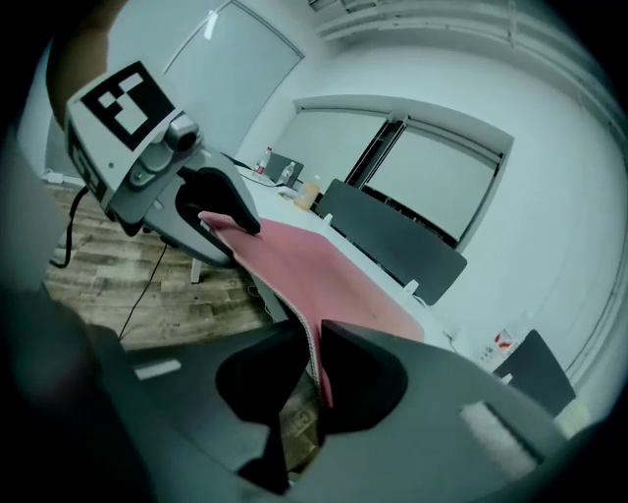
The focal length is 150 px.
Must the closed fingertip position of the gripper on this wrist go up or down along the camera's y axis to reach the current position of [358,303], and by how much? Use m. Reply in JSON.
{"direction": "down", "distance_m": 0.035}

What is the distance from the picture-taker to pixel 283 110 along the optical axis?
1377 millimetres

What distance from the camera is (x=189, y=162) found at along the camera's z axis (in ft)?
0.321

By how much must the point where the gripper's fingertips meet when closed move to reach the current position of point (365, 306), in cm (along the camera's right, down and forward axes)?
(8.8, 4.3, 12.0)

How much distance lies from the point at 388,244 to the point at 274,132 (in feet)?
6.046

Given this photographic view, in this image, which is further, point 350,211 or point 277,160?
point 277,160

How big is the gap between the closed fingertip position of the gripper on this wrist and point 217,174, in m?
0.156

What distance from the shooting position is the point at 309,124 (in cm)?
130.4

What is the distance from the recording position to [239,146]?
1398 millimetres

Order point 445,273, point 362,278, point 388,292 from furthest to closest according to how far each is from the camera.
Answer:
point 445,273, point 388,292, point 362,278

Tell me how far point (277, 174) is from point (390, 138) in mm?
953

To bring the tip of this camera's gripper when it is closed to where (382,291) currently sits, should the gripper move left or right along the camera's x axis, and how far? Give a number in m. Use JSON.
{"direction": "right", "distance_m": 0.173}

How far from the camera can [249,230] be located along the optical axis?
17.2cm

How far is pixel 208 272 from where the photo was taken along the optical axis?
0.975 m

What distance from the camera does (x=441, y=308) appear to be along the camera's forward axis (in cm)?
48.9

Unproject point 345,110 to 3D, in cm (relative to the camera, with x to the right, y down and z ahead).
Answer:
(26.9, -124.0, 104.9)

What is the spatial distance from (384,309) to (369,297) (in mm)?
37

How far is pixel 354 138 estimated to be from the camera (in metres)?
0.981

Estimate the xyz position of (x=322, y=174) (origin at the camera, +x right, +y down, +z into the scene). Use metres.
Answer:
(0.050, -0.592, 1.131)

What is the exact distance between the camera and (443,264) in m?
0.459

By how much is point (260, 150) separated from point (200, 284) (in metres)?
1.601

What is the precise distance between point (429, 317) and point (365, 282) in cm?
32.2

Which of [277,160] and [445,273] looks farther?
[277,160]

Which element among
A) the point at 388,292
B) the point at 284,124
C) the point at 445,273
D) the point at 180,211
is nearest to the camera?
the point at 180,211

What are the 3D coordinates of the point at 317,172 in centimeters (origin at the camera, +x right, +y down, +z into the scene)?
(1.1, -62.7, 116.3)

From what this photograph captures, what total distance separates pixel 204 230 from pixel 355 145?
3.963ft

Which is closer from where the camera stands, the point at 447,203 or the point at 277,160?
the point at 447,203
